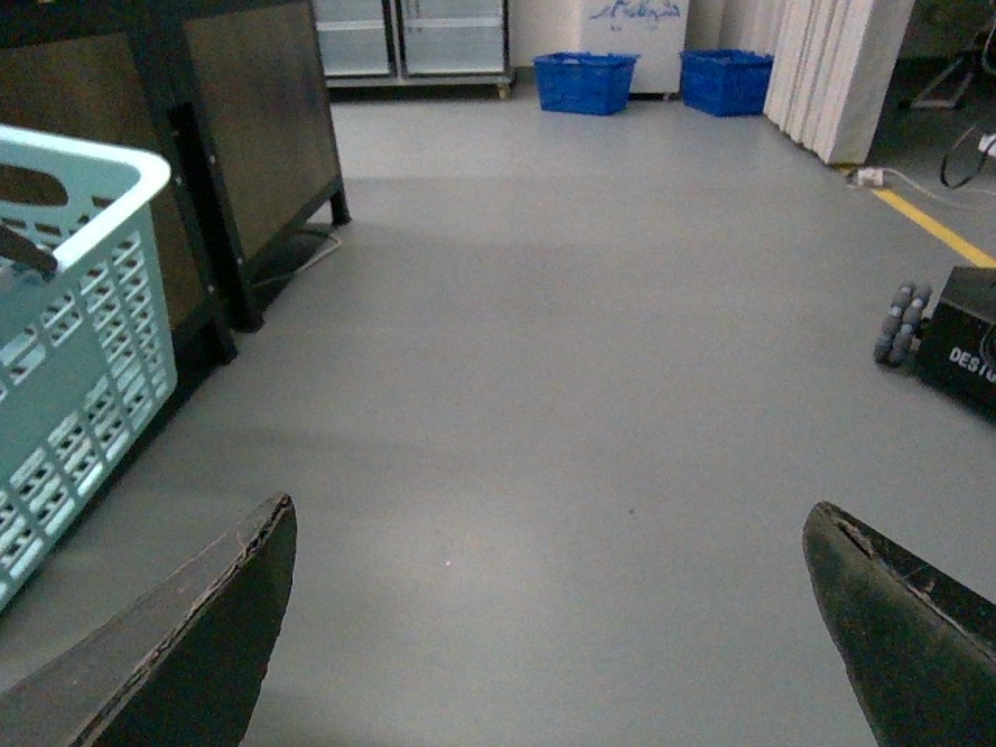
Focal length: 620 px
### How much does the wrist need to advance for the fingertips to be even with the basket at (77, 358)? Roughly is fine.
0.25 m

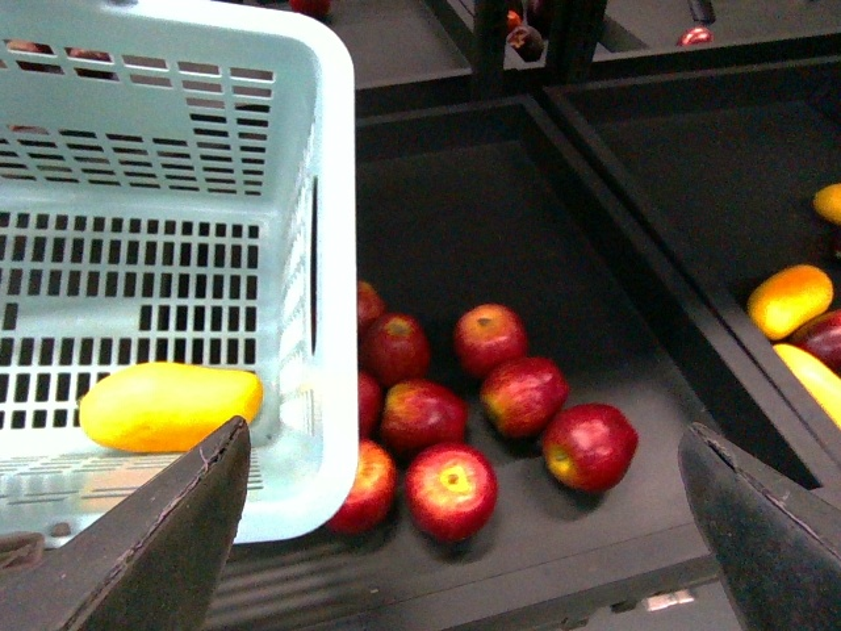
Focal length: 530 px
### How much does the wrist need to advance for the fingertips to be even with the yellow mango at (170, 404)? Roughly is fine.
0.20 m

